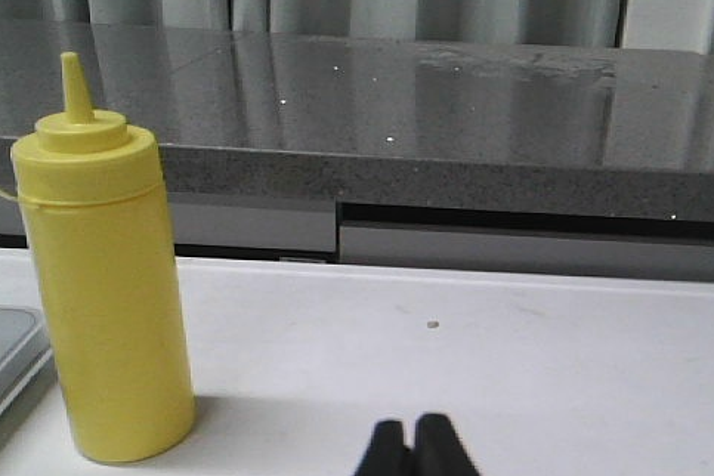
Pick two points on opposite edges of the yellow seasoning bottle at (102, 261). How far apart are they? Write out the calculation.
Actual size ≈ 17.5 cm
Edges: (40, 119), (180, 441)
Apparent size = √((180 − 40)² + (441 − 119)²) = 351 px
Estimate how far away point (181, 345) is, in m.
0.377
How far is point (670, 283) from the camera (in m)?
0.590
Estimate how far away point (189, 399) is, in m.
0.395
